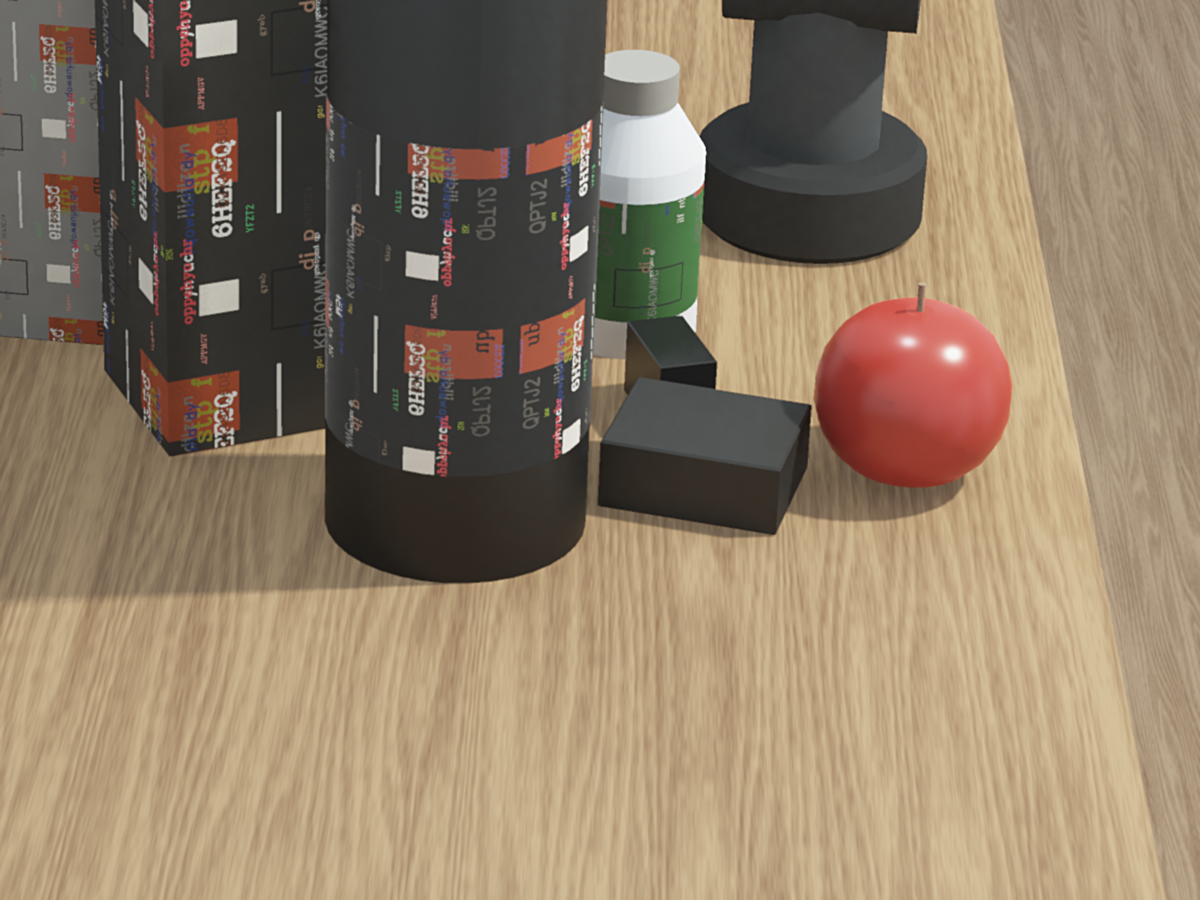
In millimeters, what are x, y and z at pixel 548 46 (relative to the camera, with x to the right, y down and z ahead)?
(-16, -123, 1177)

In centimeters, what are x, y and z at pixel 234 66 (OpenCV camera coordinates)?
(-12.0, -12.6, 126.8)

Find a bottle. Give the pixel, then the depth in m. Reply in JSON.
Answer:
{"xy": [646, 200], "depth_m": 1.375}

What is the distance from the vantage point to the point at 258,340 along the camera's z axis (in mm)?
1320

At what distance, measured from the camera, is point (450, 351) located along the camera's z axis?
1.22 metres

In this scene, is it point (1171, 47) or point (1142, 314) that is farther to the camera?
point (1171, 47)

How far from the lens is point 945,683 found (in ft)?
3.99

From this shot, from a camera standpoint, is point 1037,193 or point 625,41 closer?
point 625,41

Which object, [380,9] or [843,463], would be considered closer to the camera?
[380,9]

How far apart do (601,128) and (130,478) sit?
215mm

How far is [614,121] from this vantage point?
137.3 cm

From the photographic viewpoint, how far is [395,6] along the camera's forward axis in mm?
1168

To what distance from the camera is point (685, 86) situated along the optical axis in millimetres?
1630

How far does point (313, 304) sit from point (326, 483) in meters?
0.07

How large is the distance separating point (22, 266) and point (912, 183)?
34.5 centimetres

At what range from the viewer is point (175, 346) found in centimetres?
130.6

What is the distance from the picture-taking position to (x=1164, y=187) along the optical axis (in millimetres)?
3776

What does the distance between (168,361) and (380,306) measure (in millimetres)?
119
